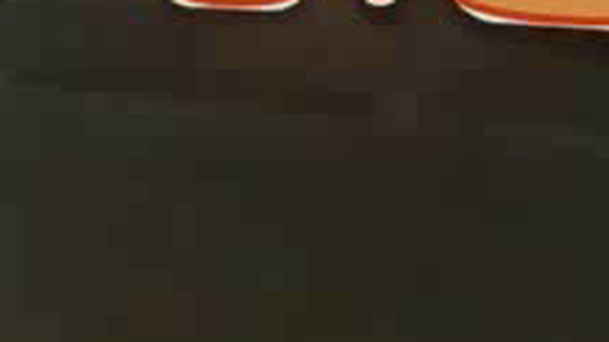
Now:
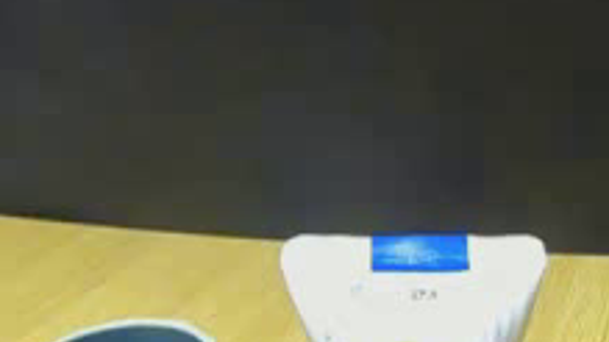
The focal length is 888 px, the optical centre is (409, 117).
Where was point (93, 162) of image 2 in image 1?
out of view
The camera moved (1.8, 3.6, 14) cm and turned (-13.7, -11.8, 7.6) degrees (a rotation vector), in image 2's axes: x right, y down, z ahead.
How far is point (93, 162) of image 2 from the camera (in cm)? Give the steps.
Match in image 1: out of view, so can't triangulate
Depth by eye ≈ 67.7 cm
